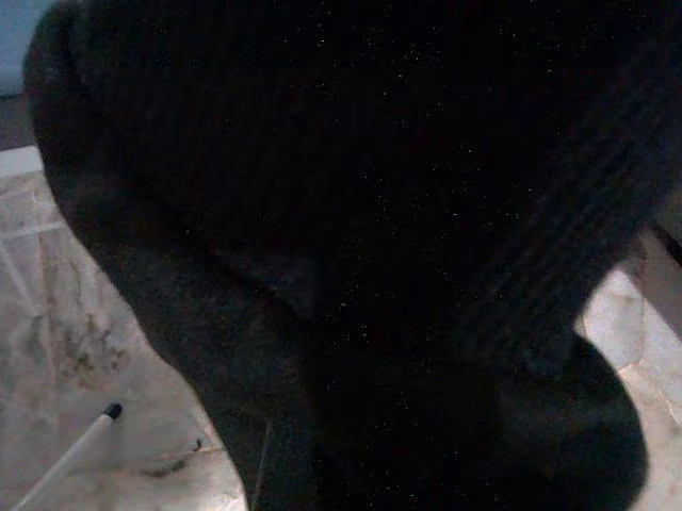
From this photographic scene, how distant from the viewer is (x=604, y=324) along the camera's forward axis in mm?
879

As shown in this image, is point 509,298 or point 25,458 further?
point 25,458

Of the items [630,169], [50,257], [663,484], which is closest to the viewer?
[630,169]

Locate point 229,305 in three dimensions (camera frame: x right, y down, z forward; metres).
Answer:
(-0.017, 0.007, 0.066)

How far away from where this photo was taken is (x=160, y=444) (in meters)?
0.755

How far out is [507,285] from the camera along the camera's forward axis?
6.1 cm

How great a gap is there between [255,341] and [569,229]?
4.8 cm

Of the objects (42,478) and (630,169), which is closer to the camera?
(630,169)

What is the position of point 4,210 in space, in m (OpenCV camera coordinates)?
(-0.850, -0.119, 1.081)

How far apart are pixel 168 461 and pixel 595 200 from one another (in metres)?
0.838

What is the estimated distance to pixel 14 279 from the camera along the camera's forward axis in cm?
87.1

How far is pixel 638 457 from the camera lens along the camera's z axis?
6.2 centimetres

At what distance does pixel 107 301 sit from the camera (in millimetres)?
921

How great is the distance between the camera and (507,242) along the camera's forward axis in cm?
6.1

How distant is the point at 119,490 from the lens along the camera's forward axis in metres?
0.714

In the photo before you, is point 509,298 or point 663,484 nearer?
point 509,298

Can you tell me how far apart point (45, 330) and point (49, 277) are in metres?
0.137

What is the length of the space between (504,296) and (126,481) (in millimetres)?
850

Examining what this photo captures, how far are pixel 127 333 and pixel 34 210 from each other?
1.563 ft

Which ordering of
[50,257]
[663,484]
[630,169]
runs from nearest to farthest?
[630,169] < [663,484] < [50,257]

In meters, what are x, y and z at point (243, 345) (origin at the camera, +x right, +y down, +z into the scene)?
(-0.015, 0.013, 0.064)

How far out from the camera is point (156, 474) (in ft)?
2.386

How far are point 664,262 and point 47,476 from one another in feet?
4.211
